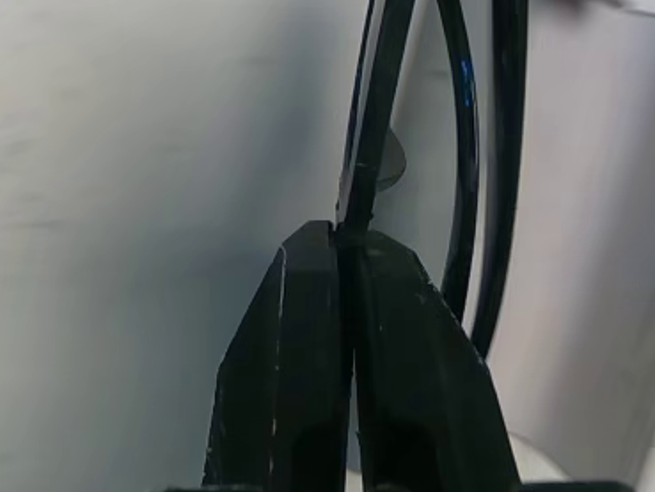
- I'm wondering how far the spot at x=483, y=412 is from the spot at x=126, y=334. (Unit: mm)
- 130 mm
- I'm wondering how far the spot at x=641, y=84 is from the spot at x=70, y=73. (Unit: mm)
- 168 mm
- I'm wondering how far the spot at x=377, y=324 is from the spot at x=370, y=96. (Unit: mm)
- 40 mm
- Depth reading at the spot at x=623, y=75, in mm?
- 221 mm
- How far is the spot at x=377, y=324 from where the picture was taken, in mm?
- 96 mm
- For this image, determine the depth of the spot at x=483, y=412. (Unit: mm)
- 82 mm
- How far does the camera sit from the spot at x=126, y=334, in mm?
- 190 mm
